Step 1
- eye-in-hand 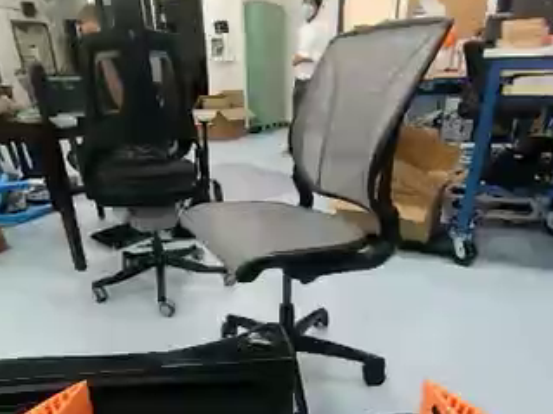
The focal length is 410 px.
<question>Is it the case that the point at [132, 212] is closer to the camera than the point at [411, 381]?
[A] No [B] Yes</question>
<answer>A</answer>
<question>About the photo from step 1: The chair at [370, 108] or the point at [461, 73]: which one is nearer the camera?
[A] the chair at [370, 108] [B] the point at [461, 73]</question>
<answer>A</answer>
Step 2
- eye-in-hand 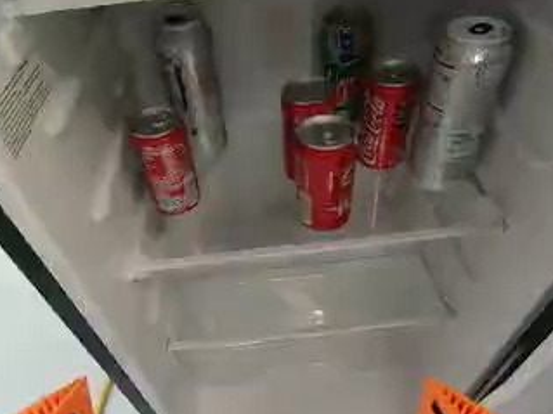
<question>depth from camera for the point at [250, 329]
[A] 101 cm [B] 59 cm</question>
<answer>B</answer>
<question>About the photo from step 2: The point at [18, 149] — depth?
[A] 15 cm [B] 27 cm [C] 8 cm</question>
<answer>B</answer>
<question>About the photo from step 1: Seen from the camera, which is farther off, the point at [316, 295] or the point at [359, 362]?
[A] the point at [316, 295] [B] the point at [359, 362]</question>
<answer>A</answer>
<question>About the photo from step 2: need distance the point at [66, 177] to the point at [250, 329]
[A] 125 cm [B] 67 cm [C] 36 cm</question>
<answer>C</answer>
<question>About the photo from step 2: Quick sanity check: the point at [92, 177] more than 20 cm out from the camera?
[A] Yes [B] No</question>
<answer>A</answer>
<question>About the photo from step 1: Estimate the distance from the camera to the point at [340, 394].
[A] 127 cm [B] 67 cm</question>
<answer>A</answer>
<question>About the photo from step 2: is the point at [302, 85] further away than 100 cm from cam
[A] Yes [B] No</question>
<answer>B</answer>
